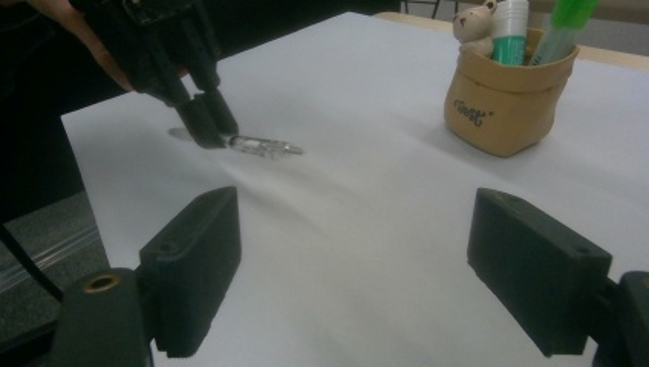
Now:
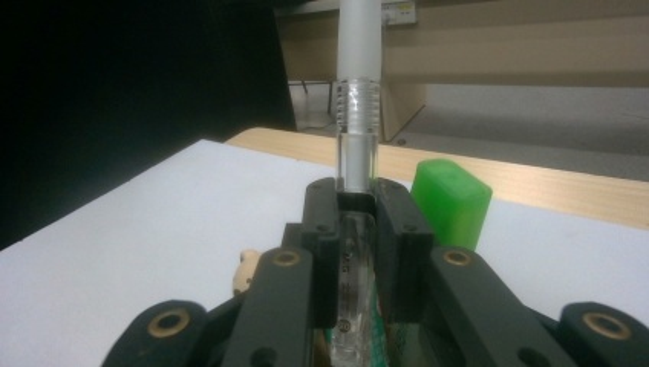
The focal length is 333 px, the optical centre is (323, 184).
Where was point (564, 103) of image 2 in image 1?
out of view
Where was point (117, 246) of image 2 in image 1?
[305, 62]
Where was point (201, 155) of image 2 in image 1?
[350, 22]
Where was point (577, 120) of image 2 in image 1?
out of view
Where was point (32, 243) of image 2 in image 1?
[244, 56]
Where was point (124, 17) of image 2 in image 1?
out of view
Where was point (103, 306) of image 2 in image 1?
[309, 86]
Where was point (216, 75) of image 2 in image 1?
out of view
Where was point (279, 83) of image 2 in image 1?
out of view
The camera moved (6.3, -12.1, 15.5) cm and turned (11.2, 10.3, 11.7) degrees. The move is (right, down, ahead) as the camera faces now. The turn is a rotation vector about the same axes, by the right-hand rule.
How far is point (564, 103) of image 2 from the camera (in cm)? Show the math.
Match in image 1: out of view, so can't triangulate
Depth by eye ≈ 182.2 cm
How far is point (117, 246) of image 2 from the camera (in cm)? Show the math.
Match in image 1: (305, 62)
Lens distortion: small
Without the rotation = (305, 62) rotated by (-11.2, -10.3, -11.7) degrees = (229, 141)
Disparity in x = 229 - 117 = 112 px
Pixels from centre = 229 - 323 = -94 px
Depth = (focal length · move right - pixels from centre · move ahead) / disparity = (333 · 6.3 - (-94) · 15.5) / 112 = (2097.9 - (-1457)) / 112 = 3554.9 / 112 = 31.7 cm
